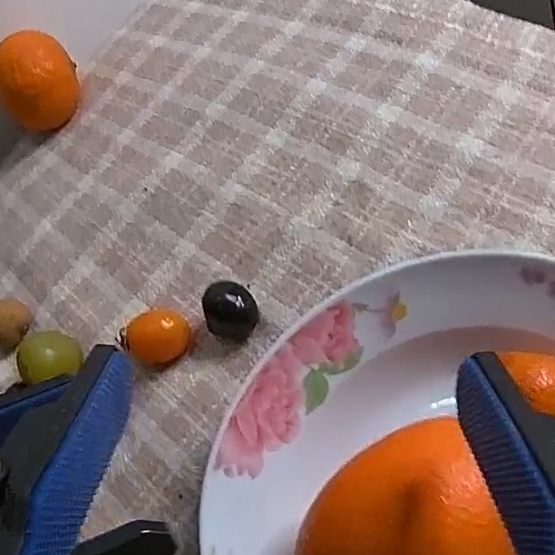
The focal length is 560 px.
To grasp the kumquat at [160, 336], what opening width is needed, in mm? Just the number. 30
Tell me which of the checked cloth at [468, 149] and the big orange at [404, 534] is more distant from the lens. checked cloth
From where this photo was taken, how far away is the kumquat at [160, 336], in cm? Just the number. 23.7
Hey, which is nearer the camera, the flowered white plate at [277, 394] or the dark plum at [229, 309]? flowered white plate
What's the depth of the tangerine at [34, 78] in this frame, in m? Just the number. 0.338
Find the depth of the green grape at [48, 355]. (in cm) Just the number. 24.0
